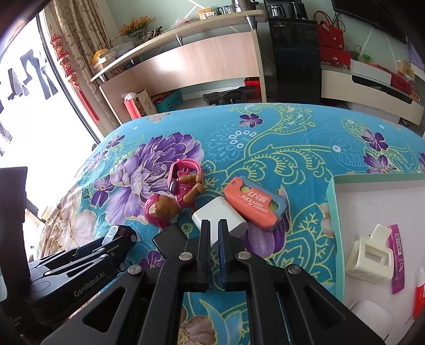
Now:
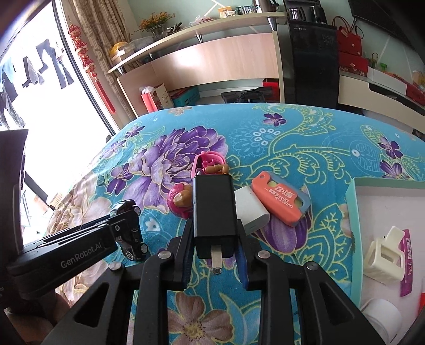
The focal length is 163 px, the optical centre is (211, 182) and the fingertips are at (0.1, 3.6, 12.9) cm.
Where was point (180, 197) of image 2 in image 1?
[154, 209]
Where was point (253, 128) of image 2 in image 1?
[229, 130]
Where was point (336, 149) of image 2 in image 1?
[315, 146]
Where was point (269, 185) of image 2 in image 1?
[241, 191]
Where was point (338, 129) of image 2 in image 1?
[317, 125]
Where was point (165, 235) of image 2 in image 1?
[146, 245]
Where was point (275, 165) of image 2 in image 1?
[251, 168]
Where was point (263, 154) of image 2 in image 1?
[239, 157]
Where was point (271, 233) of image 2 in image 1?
[248, 238]
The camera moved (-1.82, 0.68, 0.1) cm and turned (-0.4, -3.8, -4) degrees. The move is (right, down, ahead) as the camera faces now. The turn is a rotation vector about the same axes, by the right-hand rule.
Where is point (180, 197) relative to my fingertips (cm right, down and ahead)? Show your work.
In image 1: (154, 209)
Lens distortion: too large to triangulate
Estimated depth ≈ 16.5 cm
Right of the camera = (x - centre x) * depth / focal length = (180 - 211) * 16.5 / 163 = -3.1 cm
Down from the camera = (y - centre y) * depth / focal length = (197 - 182) * 16.5 / 163 = 1.5 cm
From the fingertips = (right, down, depth) - fingertips = (-3.1, 1.5, 16.5) - (0.1, 3.6, 12.9) = (-3.2, -2.1, 3.6) cm
If I closed now, would that point be between the fingertips? no
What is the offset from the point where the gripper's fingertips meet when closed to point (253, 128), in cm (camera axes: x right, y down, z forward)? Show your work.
In image 1: (229, 130)
Lens distortion: small
Without the rotation = (229, 130) rotated by (0.4, 3.8, 4) degrees = (244, 130)
Shift in x = 244 - 253 = -9 px, too small to triangulate
Estimated depth ≈ 26.7 cm
Right of the camera ≈ 7.4 cm
Down from the camera ≈ -9.5 cm
From the fingertips = (right, down, depth) - fingertips = (7.4, -9.5, 26.7) - (0.1, 3.6, 12.9) = (7.3, -13.1, 13.8) cm
If I closed now, would that point be between the fingertips? no
